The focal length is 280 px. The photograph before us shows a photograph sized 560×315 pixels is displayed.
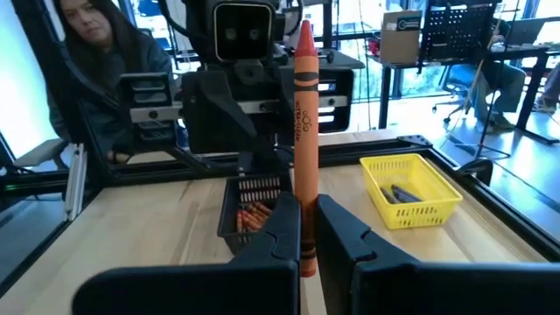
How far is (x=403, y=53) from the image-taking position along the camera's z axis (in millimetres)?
2127

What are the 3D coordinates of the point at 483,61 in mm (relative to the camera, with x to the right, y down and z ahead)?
(1466, -709, 2081)

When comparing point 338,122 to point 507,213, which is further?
point 507,213

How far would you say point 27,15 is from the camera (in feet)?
1.519

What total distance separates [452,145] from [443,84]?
1188 mm

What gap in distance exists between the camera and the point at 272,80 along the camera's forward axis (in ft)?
0.741

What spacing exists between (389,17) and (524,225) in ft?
6.717

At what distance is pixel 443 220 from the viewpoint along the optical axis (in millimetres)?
429

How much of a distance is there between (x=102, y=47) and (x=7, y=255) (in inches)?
35.65

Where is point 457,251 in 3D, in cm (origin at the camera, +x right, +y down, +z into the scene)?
(23.8, 13.1, 39.0)

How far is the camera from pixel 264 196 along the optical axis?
522mm

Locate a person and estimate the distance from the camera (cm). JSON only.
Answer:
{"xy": [88, 36], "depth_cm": 104.2}

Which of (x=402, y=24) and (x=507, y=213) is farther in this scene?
(x=402, y=24)

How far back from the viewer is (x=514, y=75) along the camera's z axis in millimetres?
2668

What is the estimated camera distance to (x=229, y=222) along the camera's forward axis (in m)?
0.429

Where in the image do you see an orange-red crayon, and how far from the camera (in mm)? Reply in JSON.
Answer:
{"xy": [304, 131], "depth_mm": 96}

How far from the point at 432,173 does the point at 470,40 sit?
2049 mm

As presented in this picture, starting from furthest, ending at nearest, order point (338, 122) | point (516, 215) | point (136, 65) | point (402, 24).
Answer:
1. point (402, 24)
2. point (136, 65)
3. point (516, 215)
4. point (338, 122)

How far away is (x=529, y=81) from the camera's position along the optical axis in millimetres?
2632
